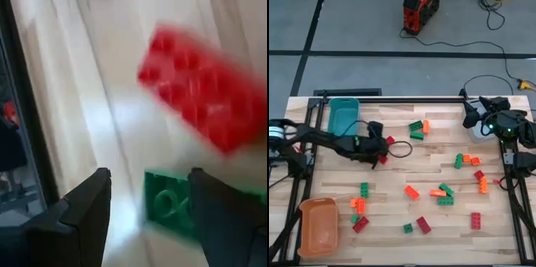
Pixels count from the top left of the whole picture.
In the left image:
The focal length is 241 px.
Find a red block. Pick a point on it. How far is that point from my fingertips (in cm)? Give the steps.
Where the fingertips would meet: at (150, 178), depth ≈ 11.0 cm
Red block: at (210, 89), depth ≈ 10.5 cm
Ahead = object depth - fingertip depth = 10.5 - 11.0 = -0.5 cm
Right of the fingertips ≈ 2.6 cm
Down from the fingertips ≈ -3.9 cm
Total distance = √(ahead² + right² + down²) = √((-0.5)² + 2.6² + (-3.9)²) = 4.7 cm
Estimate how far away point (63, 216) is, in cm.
6.3
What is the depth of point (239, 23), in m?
0.10
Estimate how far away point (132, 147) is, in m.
0.17
